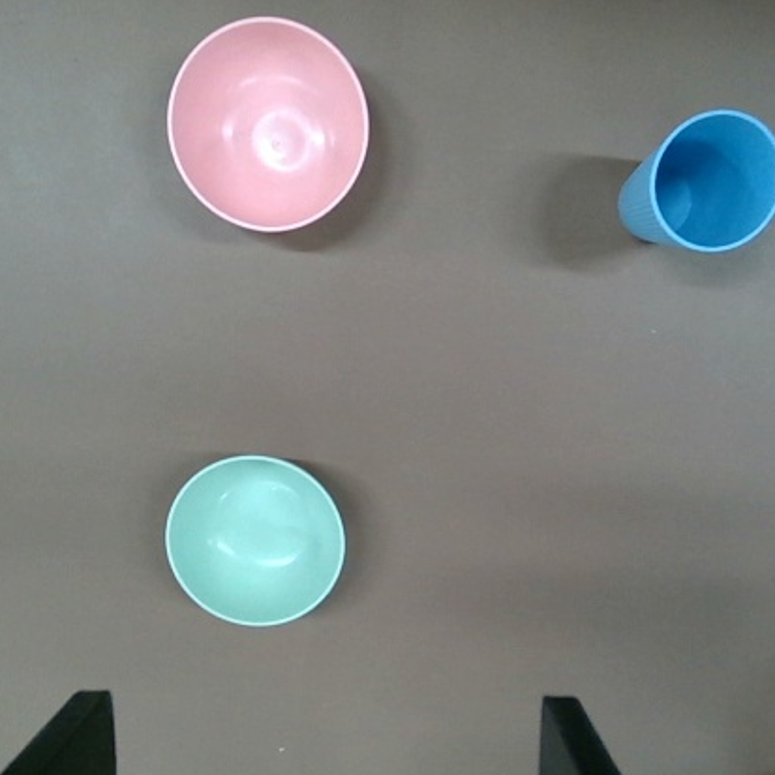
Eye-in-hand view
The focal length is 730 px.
Estimate the camera's range to the green bowl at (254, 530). [inches]

I'd estimate 23.3 inches.

What is the lateral distance, with direction, from the gripper tips to the green bowl? [inches]

It comes to 3.5 inches left.

